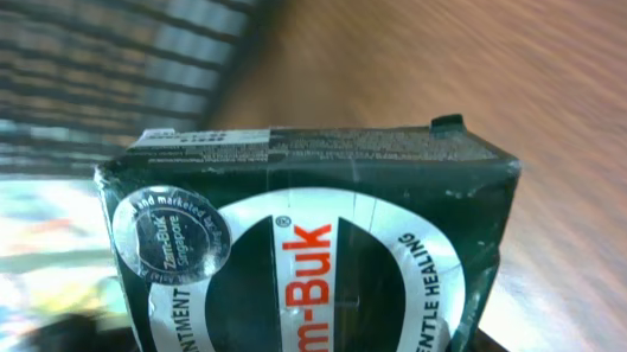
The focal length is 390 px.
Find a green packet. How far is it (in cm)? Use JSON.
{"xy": [305, 238], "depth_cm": 6.6}
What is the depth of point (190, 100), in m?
0.457
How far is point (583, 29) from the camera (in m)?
0.205
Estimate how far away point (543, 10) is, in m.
0.221
